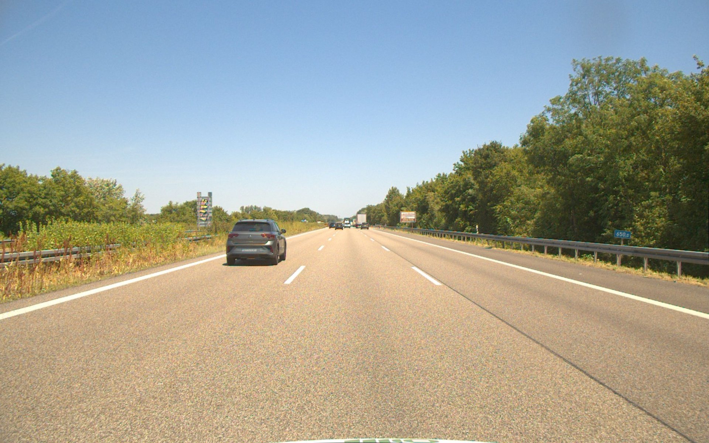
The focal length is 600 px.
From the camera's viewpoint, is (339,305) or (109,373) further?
(339,305)

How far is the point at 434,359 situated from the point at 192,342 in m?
3.03

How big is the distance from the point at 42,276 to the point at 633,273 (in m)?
16.1

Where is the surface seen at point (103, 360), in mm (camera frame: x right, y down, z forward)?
(-2787, 1468, 6458)

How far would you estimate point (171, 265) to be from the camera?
20.2m

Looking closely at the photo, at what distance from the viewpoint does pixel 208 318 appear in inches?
369

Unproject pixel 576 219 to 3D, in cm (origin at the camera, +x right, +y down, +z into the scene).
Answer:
(1281, 7, 3530)

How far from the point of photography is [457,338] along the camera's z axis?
7.84 meters

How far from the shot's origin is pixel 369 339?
25.4 feet

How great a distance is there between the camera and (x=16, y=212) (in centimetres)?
5683

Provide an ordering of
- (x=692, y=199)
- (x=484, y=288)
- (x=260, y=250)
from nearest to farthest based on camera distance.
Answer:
(x=484, y=288) < (x=260, y=250) < (x=692, y=199)

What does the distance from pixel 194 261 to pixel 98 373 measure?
656 inches

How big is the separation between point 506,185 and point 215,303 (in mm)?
45175

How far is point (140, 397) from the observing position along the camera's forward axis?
5202mm

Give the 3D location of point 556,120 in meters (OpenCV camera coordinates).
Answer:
(11.28, -5.33, 34.30)

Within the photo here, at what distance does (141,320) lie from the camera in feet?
29.8

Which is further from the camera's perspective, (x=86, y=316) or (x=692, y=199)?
(x=692, y=199)

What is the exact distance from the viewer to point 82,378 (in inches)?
227

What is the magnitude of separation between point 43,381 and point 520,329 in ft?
19.7

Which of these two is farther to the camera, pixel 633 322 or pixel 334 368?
pixel 633 322

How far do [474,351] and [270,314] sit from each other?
13.0 ft

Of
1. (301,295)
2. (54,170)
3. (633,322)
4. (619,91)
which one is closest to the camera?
(633,322)

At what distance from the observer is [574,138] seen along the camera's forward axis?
3250cm
